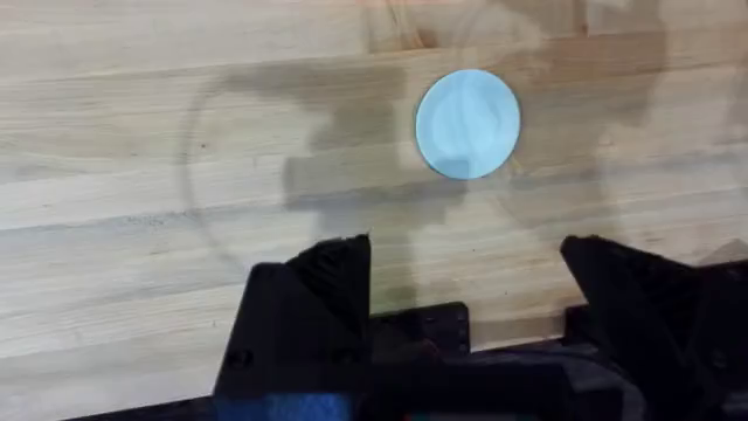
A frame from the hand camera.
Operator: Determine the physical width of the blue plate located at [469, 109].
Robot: approximately 11.3 cm
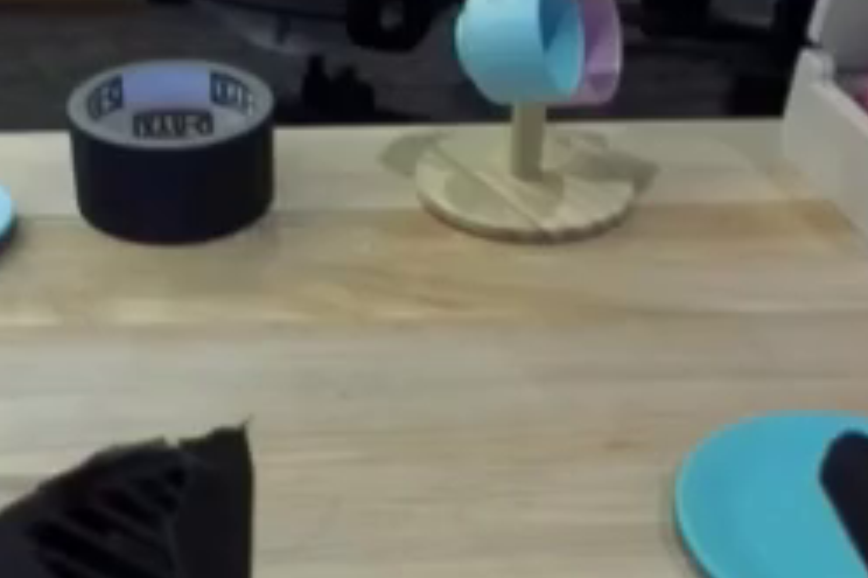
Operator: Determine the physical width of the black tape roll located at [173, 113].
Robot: approximately 8.7 cm
